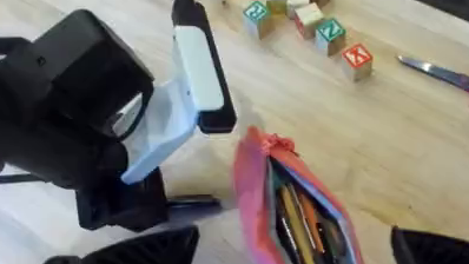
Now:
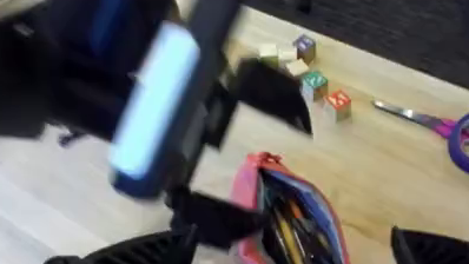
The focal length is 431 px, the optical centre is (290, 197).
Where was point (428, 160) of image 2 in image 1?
[461, 131]
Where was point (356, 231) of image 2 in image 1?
[373, 217]
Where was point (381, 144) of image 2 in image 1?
[406, 110]
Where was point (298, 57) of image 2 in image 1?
[311, 0]
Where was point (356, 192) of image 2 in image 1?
[375, 170]
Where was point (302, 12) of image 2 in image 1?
out of view
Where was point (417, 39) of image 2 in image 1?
out of view
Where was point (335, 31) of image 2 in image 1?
out of view
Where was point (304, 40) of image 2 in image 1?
out of view
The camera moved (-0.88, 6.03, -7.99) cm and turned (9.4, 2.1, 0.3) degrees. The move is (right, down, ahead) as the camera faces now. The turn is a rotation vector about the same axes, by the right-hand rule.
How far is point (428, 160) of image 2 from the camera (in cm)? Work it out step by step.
Same point in image 1: (461, 131)
Lens distortion: small
With the camera's turn undone = (461, 131) rotated by (-9.4, -2.1, -0.3) degrees = (441, 202)
Disparity in y = 202 − 160 = 42 px
Pixels from centre = 202 − 197 = 5 px
Depth = (focal length × move down − pixels from centre × move ahead) / disparity = (431 × 6.03 − 5 × (-7.99)) / 42 = (2598.93 − (-39.95)) / 42 = 2638.88 / 42 = 62.8 cm
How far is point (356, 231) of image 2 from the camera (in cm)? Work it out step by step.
Same point in image 1: (373, 217)
Lens distortion: small
With the camera's turn undone = (373, 217) rotated by (-9.4, -2.1, -0.3) degrees = (359, 288)
Disparity in y = 288 − 231 = 57 px
Pixels from centre = 288 − 197 = 91 px
Depth = (focal length × move down − pixels from centre × move ahead) / disparity = (431 × 6.03 − 91 × (-7.99)) / 57 = (2598.93 − (-727.09)) / 57 = 3326.02 / 57 = 58.4 cm
